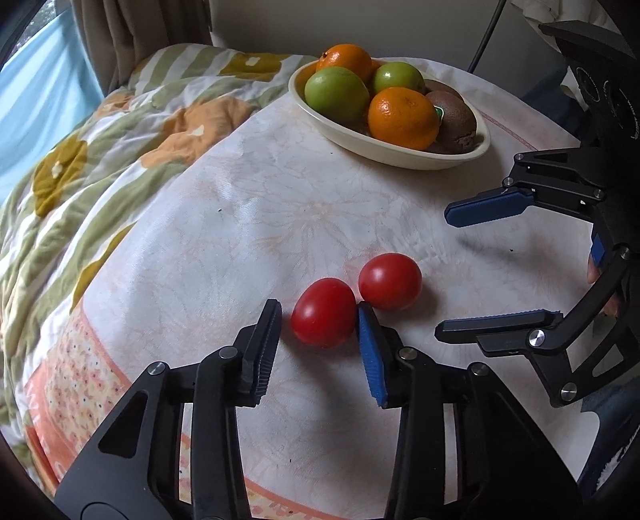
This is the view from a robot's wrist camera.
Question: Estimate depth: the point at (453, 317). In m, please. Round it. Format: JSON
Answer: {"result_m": 0.13}

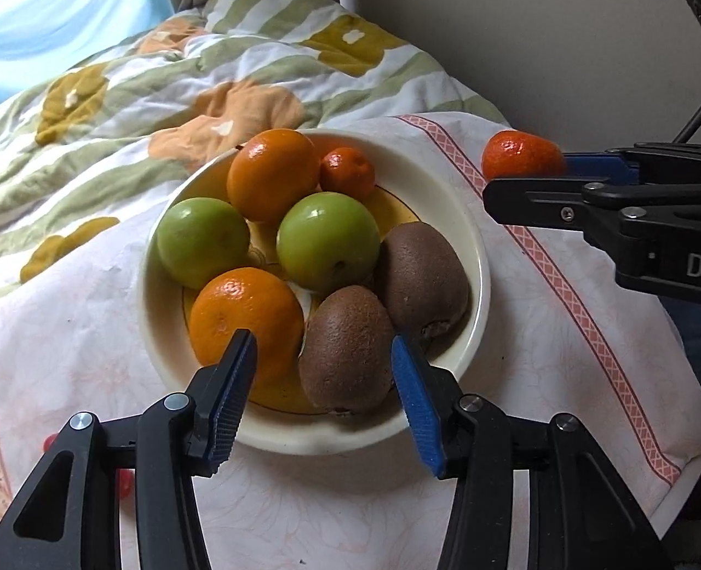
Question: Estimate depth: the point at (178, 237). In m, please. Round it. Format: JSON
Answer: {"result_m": 0.16}

